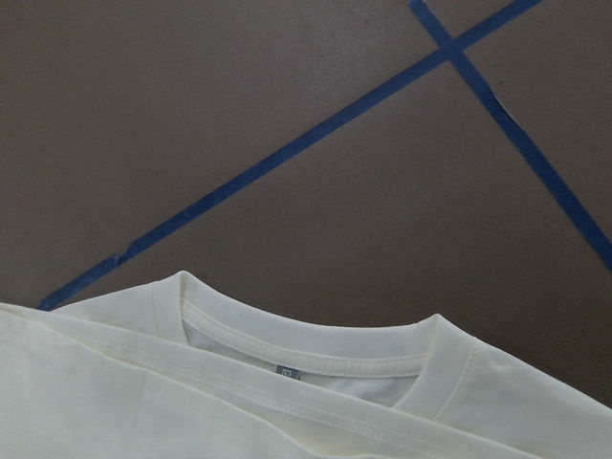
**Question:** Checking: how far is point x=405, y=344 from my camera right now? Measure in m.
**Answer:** 0.258

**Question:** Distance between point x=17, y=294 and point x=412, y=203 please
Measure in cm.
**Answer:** 29.0

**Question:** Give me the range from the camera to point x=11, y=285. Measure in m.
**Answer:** 0.327

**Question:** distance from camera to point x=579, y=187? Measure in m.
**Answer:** 0.255

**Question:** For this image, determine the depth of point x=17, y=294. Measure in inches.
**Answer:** 12.8

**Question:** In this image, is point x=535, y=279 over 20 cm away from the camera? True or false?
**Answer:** true

